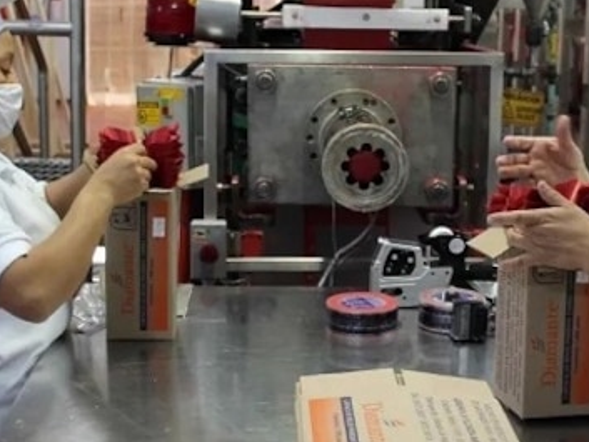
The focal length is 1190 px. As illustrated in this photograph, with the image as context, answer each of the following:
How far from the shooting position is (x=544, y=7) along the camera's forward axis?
485cm

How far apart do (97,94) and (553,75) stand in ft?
12.5

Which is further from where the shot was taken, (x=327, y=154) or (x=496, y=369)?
(x=327, y=154)

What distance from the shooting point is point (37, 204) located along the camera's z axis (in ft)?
7.03

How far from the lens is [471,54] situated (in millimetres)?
2815

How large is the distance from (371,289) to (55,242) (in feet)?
2.97

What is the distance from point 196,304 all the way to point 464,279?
22.8 inches

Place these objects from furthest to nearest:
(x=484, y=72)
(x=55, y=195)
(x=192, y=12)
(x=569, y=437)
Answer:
(x=192, y=12), (x=484, y=72), (x=55, y=195), (x=569, y=437)

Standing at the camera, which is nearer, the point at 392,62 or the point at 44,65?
the point at 392,62

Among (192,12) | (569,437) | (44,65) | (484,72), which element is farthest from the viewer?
(44,65)

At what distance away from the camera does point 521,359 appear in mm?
1790

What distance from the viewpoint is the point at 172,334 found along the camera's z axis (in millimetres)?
2286

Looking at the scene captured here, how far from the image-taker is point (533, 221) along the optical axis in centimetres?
164

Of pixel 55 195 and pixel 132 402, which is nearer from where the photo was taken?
pixel 132 402

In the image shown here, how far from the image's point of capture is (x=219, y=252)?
2.80 m

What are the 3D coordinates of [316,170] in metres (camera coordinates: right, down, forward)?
(0.05, -0.12, 2.77)

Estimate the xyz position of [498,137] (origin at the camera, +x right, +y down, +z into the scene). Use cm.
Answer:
(49, -20, 284)

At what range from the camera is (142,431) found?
186 cm

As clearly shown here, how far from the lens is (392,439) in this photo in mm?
1102

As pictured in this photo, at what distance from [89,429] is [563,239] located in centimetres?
78

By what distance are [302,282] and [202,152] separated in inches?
15.9

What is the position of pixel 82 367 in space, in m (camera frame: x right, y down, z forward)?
(-0.37, 0.26, 2.13)

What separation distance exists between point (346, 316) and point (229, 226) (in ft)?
1.99
